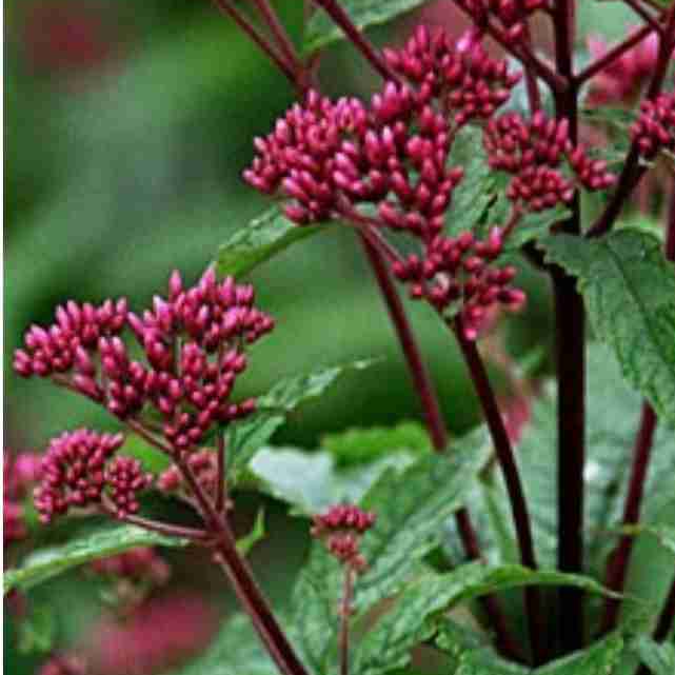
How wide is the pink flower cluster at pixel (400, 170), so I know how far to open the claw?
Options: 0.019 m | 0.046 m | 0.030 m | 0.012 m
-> 0.046 m
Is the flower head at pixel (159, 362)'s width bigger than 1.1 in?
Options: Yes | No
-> Yes
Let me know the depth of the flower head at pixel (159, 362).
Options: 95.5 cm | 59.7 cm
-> 59.7 cm
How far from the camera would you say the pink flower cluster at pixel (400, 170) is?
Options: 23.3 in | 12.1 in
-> 23.3 in
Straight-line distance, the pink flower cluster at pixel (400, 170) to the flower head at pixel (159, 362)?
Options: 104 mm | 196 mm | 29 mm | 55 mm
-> 55 mm
